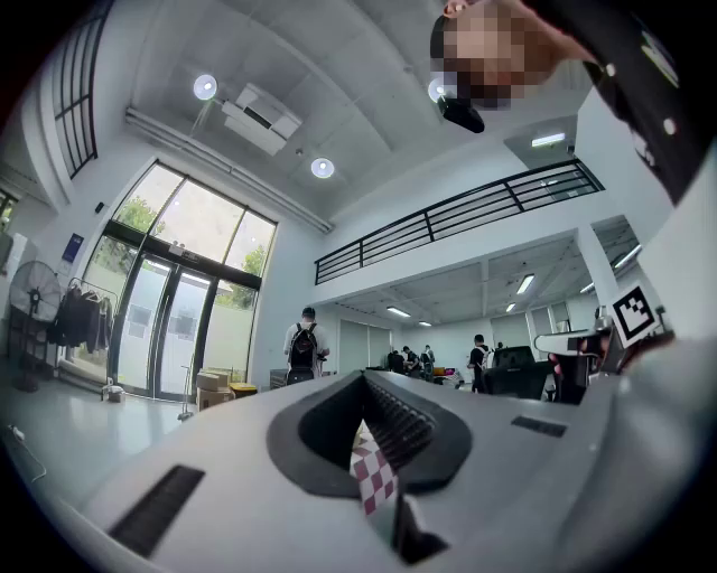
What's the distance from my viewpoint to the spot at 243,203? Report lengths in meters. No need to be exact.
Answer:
3.46 meters.
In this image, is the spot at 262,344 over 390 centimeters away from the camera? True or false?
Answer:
False.
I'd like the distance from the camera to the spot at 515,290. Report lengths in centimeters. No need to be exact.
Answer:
354 centimeters.
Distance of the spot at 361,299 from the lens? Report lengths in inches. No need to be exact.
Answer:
171 inches.
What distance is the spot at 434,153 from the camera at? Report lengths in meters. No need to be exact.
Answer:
3.00 meters.
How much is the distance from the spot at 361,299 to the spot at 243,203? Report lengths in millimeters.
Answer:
3883 millimeters.
